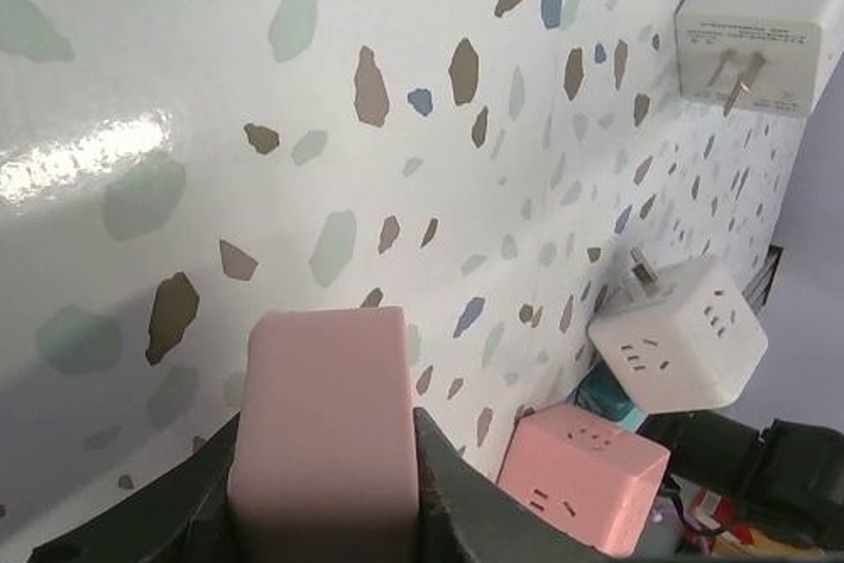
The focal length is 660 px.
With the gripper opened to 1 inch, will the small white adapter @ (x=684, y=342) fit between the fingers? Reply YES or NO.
NO
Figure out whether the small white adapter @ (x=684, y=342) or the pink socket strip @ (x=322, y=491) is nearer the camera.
the pink socket strip
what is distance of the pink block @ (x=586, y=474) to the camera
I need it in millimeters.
293 millimeters
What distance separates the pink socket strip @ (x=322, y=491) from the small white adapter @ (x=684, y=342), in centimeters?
26.2 centimeters
